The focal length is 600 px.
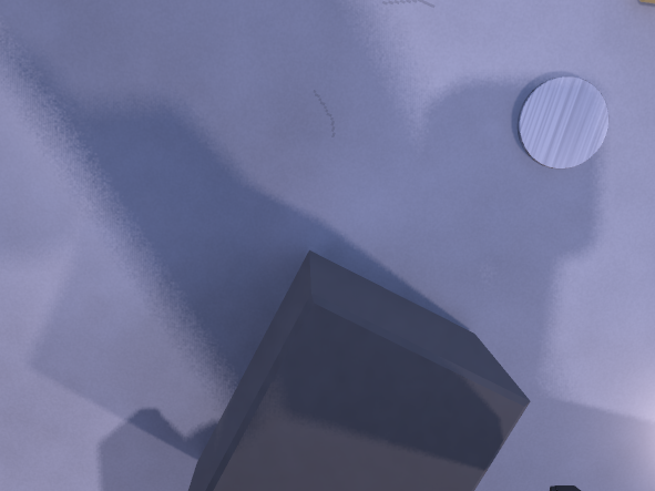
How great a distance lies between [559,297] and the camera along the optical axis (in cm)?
17.6

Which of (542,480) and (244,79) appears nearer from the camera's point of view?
(244,79)

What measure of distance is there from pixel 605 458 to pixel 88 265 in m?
0.168

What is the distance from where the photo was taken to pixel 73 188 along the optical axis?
164 millimetres

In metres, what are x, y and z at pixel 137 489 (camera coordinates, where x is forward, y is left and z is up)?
(0.183, 0.058, -0.075)

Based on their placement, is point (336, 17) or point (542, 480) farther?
point (542, 480)

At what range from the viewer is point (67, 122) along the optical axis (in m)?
0.161

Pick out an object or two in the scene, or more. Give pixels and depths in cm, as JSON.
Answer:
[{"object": "block", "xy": [356, 409], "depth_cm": 13.0}, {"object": "coin", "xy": [563, 122], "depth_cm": 16.4}]

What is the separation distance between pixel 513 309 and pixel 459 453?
0.058m

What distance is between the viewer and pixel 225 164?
0.165 m

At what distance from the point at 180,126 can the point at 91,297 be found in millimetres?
55

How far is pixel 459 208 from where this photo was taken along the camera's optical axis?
0.557 feet

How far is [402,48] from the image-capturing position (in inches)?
6.32

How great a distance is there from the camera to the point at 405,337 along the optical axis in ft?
0.426

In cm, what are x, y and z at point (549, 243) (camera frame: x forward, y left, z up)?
(17.3, -6.4, 0.1)

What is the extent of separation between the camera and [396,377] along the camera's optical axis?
12.9cm

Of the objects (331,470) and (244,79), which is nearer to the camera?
(331,470)

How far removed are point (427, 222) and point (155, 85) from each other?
8.3cm
